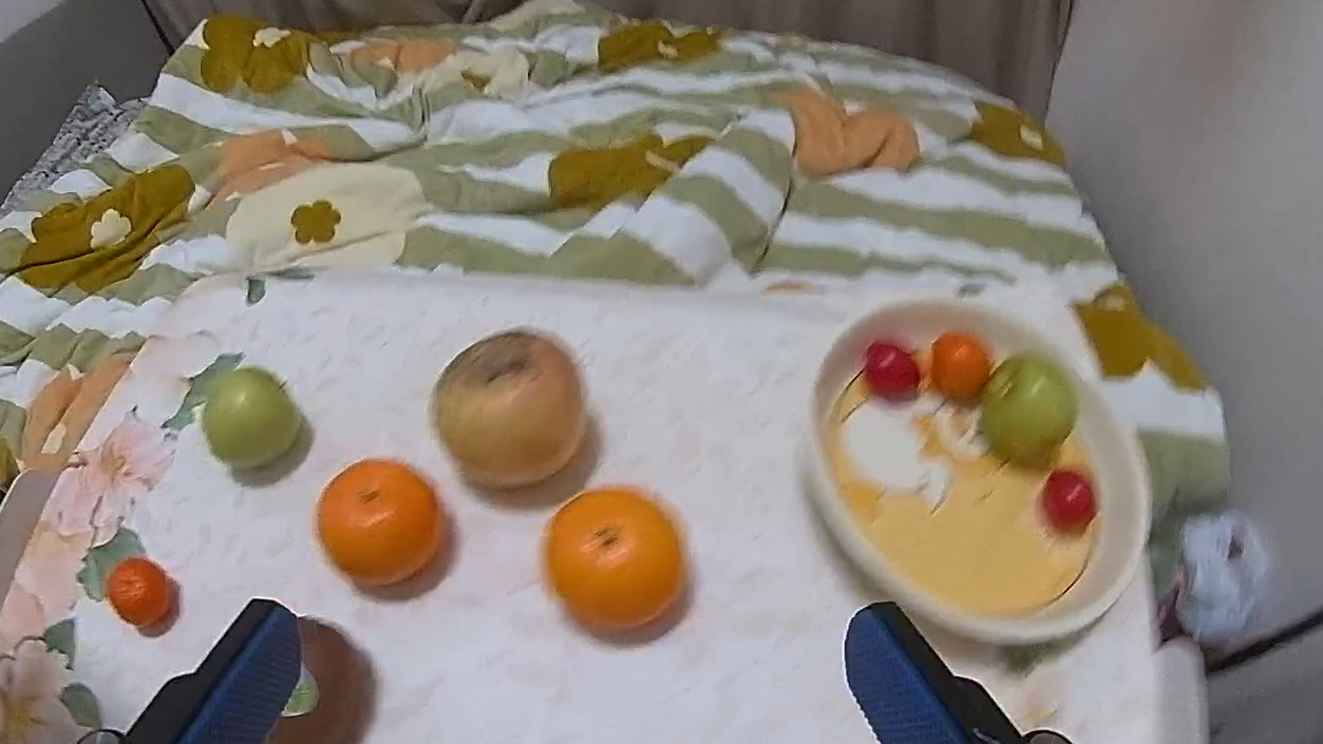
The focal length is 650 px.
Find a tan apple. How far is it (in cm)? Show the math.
Position in the image: (511, 398)
Edge pixels: (477, 341), (546, 478)
Size in the image = sqrt((546 - 477)^2 + (478 - 341)^2) = 153 px
Physical size: about 7.0 cm
Distance = focal length * physical size / size in the image = 650 * 7.0 / 153 = 29.7 cm
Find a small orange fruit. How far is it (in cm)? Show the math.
Position in the image: (376, 517)
Edge pixels: (351, 464), (407, 578)
Size in the image = sqrt((407 - 351)^2 + (578 - 464)^2) = 127 px
Physical size: about 5.5 cm
Distance = focal length * physical size / size in the image = 650 * 5.5 / 127 = 28.1 cm
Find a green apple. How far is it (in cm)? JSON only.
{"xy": [1027, 413], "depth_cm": 25.8}
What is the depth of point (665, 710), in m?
0.243
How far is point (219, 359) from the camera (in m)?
0.391
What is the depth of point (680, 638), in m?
0.260
